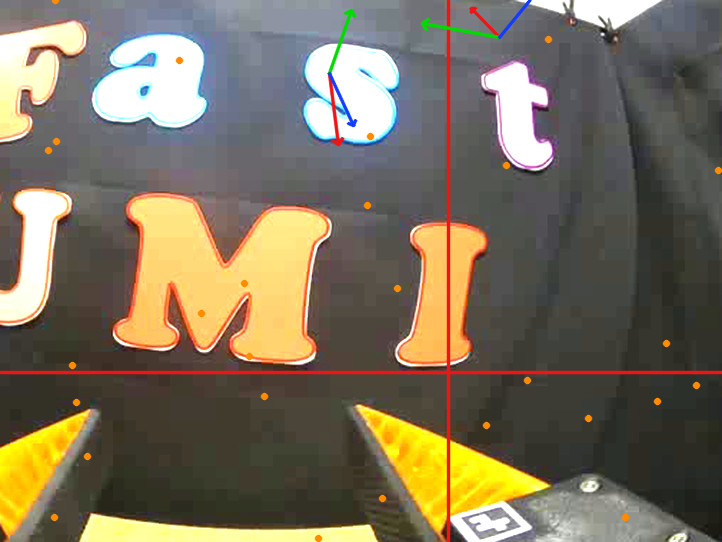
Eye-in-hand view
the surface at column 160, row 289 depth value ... 758 millimeters
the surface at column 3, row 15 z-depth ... 682 millimeters
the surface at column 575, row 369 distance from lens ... 956 millimeters
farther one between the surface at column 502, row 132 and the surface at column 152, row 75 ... the surface at column 502, row 132
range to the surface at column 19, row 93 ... 697 millimeters
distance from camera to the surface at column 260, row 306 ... 798 millimeters
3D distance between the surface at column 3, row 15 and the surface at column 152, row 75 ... 472 millimeters
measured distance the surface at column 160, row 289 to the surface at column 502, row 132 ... 762 millimeters
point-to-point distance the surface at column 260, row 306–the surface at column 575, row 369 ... 707 millimeters
